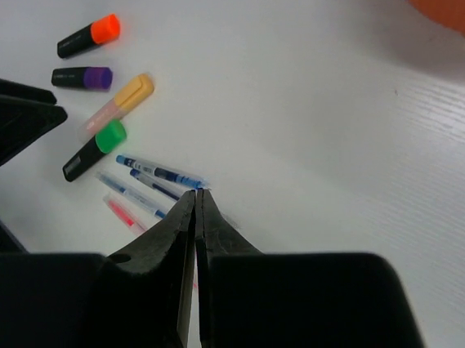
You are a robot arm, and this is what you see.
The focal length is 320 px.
Operator: 10 millimeters of clearance, enough for the green highlighter seen at (111, 136)?
Robot: No.
Operator: If I drew a straight line from the purple highlighter seen at (93, 78) to the green highlighter seen at (111, 136), how long would it be? Give it in millimeters. Just the number.
Robot: 76
Operator: Say the depth of the purple highlighter seen at (93, 78). Give it in millimeters. Just the number.
Robot: 374
